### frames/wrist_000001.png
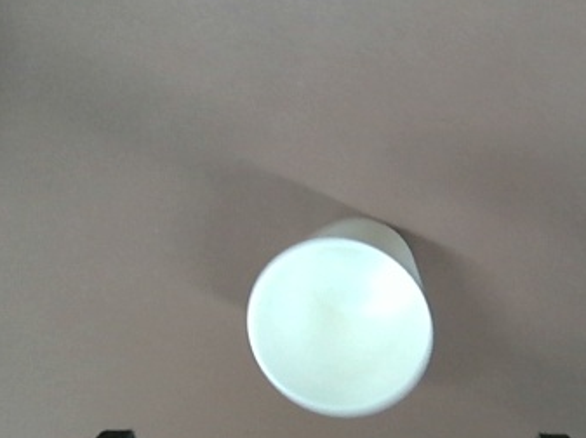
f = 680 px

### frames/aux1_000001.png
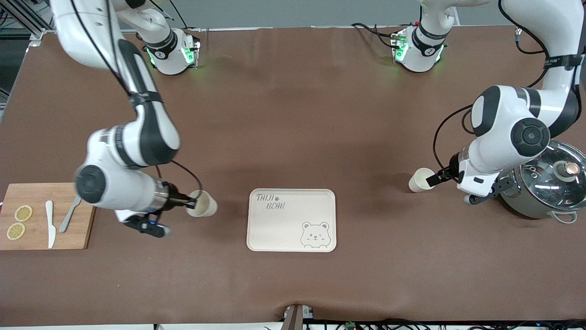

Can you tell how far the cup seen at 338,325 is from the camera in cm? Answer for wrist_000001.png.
29.7 cm
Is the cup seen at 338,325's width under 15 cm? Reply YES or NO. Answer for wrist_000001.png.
YES
